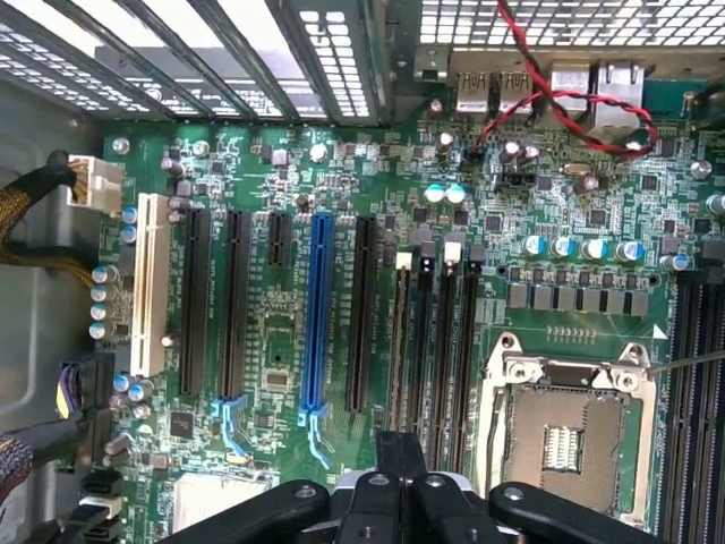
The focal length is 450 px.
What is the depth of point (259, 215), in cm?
21.6
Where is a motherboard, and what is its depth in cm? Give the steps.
Pixel: (325, 288)
Edge pixels: (98, 319), (677, 305)
Size in pixels = √((677 - 98)² + (319 - 305)²) = 579 px
Actual size ≈ 27.1 cm
Depth = focal length × actual size / size in pixels = 450 × 27.1 / 579 = 21.1 cm
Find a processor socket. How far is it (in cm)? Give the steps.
Pixel: (552, 419)
Edge pixels: (480, 418), (652, 436)
Size in pixels = √((652 - 480)² + (436 - 418)²) = 173 px
Actual size ≈ 7.7 cm
Depth = focal length × actual size / size in pixels = 450 × 7.7 / 173 = 20.0 cm
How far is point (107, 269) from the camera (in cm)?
21.7
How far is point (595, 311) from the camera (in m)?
0.195
